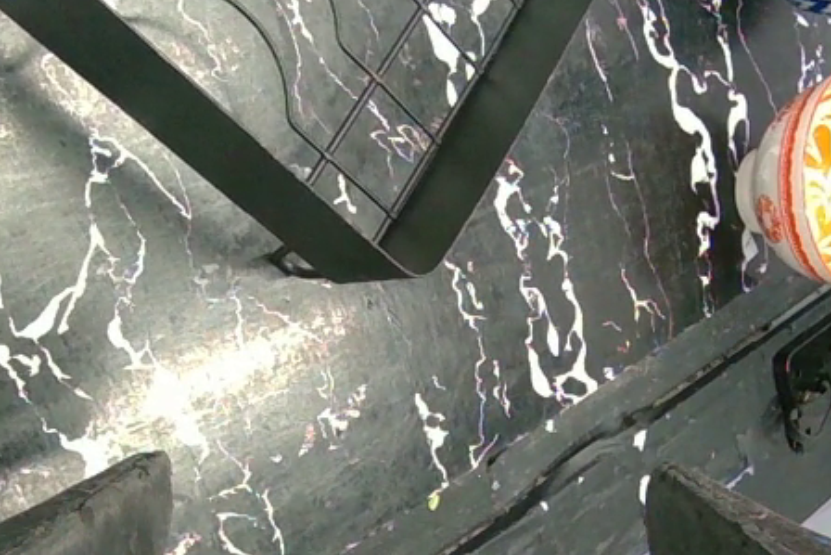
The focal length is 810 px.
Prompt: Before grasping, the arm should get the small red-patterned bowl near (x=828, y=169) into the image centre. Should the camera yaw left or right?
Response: Right

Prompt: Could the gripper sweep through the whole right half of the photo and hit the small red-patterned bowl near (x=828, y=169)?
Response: Yes

